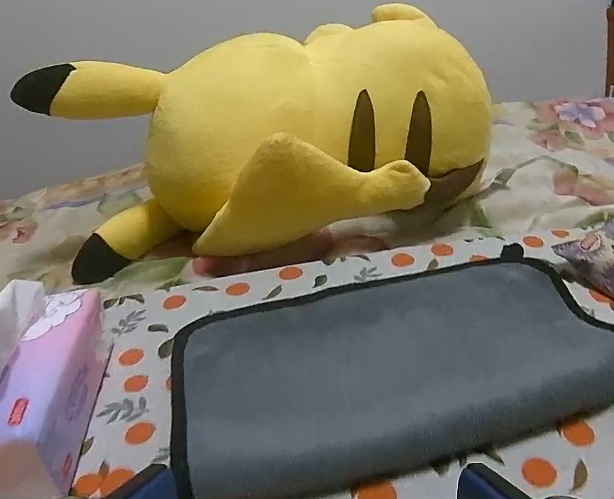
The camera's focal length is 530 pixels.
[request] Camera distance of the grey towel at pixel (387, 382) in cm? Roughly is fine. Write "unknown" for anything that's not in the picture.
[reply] 31 centimetres
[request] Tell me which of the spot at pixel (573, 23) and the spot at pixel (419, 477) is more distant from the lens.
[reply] the spot at pixel (573, 23)
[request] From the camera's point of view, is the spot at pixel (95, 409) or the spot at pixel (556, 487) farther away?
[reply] the spot at pixel (95, 409)
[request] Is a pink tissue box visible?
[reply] yes
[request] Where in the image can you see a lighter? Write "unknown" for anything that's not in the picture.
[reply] unknown
